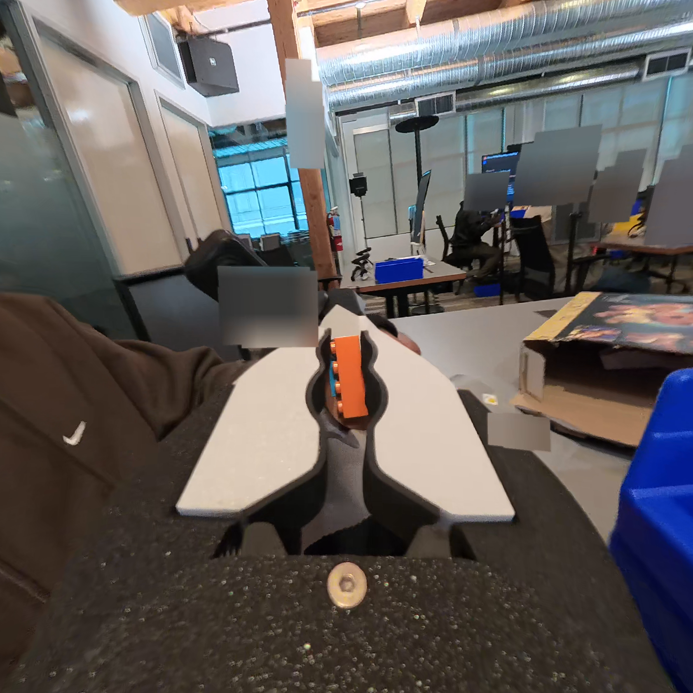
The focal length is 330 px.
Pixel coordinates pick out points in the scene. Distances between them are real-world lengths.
line length pixel x=200, y=113 to pixel x=341, y=80 = 6 feet.
line length pixel x=492, y=28 to pixel x=472, y=457 = 18 feet.
depth reading for pixel x=373, y=81 = 15 feet.
